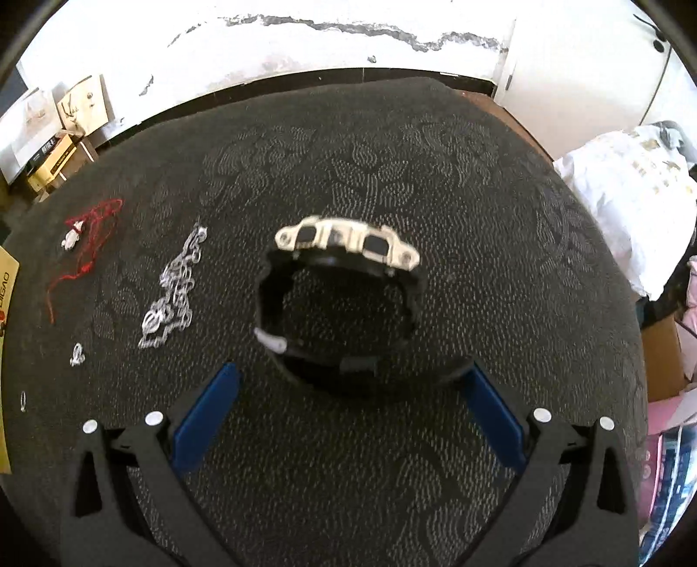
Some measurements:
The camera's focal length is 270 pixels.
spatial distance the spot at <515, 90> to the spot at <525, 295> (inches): 62.0
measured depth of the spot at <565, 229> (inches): 5.9
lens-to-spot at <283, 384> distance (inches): 4.3
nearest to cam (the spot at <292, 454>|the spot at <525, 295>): spot at <292, 454>
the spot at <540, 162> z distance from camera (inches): 7.3
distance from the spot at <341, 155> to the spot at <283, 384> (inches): 6.0
